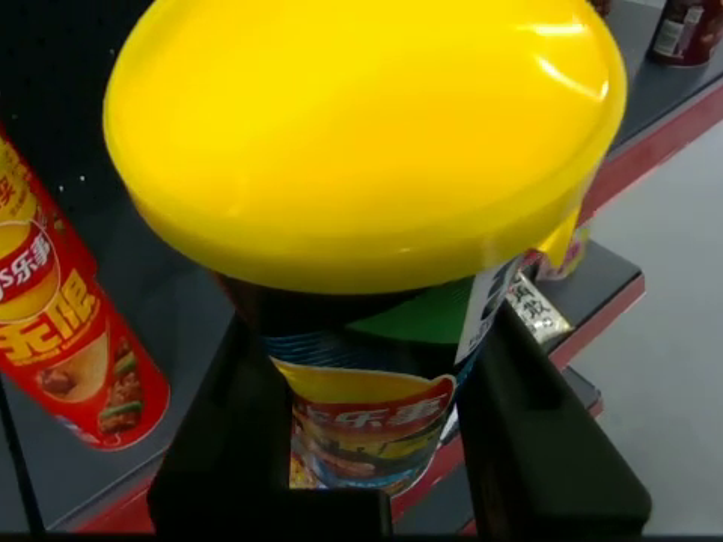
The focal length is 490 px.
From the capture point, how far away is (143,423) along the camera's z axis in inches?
12.00

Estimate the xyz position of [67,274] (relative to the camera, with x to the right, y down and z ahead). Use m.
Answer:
(-0.140, 0.002, 0.224)

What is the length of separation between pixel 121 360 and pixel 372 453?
224 mm

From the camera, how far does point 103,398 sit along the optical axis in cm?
26.7

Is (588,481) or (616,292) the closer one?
(588,481)

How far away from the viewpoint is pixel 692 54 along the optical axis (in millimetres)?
563

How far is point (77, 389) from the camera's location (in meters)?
0.25

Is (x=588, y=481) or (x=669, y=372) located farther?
(x=669, y=372)

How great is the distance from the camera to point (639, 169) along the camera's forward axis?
48.2 cm

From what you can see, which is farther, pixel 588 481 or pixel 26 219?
pixel 26 219

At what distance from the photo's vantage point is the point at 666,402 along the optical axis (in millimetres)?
1284

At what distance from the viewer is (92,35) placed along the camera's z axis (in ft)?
1.36

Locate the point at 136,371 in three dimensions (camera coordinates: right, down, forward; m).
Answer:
(-0.137, 0.061, 0.288)

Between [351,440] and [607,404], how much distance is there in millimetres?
1355

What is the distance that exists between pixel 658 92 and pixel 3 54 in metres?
0.62

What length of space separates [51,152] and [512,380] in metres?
0.49

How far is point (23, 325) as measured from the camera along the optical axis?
212 millimetres

